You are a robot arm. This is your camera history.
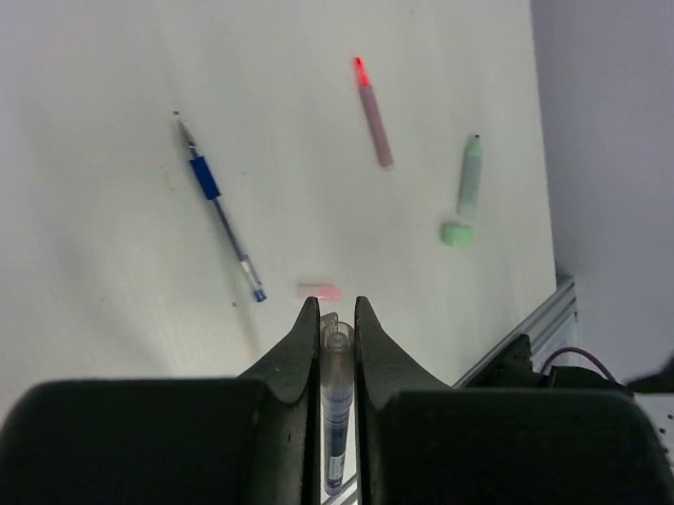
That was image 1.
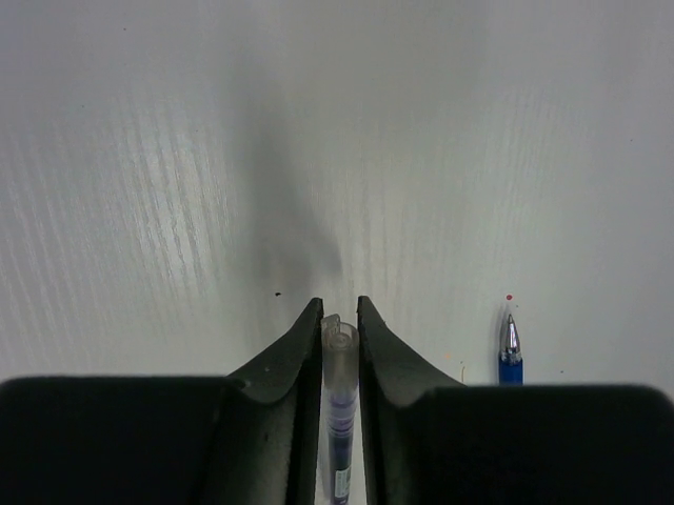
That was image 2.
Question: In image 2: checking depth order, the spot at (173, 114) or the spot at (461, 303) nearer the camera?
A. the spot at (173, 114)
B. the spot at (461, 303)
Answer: A

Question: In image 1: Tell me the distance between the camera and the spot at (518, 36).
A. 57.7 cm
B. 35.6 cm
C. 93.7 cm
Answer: A

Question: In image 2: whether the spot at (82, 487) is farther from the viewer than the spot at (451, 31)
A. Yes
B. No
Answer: B

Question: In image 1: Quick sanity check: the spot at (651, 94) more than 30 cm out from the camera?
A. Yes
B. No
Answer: A

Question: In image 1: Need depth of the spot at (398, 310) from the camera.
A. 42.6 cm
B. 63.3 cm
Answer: A

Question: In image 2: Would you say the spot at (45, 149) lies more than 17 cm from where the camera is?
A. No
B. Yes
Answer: A

